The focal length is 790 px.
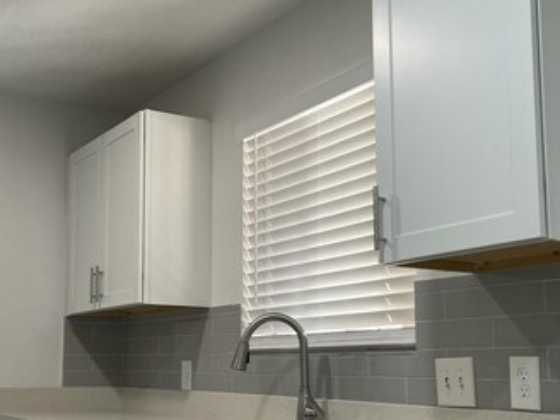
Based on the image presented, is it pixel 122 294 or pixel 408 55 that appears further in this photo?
pixel 122 294

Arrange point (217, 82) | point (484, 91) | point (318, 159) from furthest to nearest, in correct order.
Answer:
1. point (217, 82)
2. point (318, 159)
3. point (484, 91)

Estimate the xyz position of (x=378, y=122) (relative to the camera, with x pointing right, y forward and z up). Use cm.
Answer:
(23, 199, 21)

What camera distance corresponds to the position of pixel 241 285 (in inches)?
117

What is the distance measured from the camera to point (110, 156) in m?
3.27

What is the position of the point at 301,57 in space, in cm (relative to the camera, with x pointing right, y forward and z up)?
(7, 280, 52)

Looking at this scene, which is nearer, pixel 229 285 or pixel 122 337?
pixel 229 285

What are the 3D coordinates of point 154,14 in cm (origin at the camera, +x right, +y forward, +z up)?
(-45, 285, 69)

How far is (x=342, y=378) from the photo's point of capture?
7.94 ft

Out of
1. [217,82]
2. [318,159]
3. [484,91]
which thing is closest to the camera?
[484,91]

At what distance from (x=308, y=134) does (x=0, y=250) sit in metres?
1.55

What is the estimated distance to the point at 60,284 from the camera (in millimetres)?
3544

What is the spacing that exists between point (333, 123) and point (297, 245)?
1.38 ft

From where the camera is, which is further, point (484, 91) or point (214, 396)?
point (214, 396)

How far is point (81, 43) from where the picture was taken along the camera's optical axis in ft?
10.0

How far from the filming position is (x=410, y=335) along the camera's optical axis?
7.28ft

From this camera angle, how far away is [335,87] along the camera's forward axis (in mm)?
2621

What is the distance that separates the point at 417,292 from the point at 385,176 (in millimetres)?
417

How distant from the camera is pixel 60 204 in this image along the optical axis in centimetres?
361

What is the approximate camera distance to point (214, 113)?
3.26 metres

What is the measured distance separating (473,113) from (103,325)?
2.38m

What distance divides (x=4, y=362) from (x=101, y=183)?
906mm

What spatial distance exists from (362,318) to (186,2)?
1239 mm
